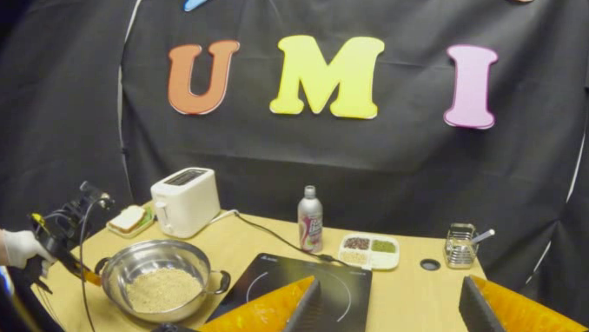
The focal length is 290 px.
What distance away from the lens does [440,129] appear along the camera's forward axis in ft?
2.52

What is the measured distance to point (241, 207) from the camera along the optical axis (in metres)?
1.06

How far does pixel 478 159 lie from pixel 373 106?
1.281 feet

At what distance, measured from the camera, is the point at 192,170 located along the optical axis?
2.939 feet

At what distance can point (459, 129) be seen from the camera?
749mm

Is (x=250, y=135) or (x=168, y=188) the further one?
(x=250, y=135)

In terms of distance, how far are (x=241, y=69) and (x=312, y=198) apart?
1.942 feet

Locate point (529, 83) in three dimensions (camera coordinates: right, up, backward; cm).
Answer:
(72.2, 32.8, -62.6)

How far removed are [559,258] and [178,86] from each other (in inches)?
64.55

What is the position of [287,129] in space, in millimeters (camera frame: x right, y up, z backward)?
(-28, 138, -931)

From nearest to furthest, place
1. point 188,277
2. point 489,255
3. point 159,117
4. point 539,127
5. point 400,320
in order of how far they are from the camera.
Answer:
1. point 400,320
2. point 188,277
3. point 539,127
4. point 489,255
5. point 159,117

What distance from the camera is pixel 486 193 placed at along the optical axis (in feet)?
2.48

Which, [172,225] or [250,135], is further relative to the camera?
[250,135]

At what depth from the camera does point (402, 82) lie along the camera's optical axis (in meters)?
0.79

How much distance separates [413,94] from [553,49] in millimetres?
561

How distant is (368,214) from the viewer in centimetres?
91.2

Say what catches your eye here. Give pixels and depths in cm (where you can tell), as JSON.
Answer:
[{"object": "pot", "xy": [157, 260], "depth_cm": 59.4}, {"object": "cooktop", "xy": [343, 299], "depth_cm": 48.0}, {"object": "small wire rack", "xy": [460, 245]}, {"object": "divided tray", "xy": [369, 249], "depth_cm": 70.4}]

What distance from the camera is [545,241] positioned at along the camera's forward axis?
695mm
